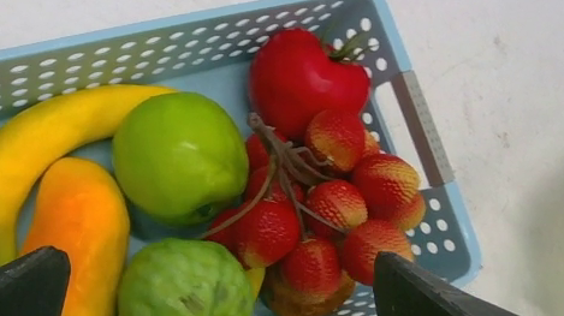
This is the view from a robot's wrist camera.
Which of the red apple or the orange mango-like fruit at (81, 237) could be slid right, as the camera sees it, without getting any closer to the other? Format: JSON Answer: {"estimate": "the red apple"}
From the camera's viewpoint, on which side of the red apple is the orange mango-like fruit at (81, 237) not located: right or left? Format: JSON Answer: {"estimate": "right"}
Plotting raw top-origin pixel (x, y) centers on a standard y-up chart, which point sits nearer the chart's bottom, the orange mango-like fruit at (81, 237) or the red apple? Format: JSON Answer: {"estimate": "the red apple"}
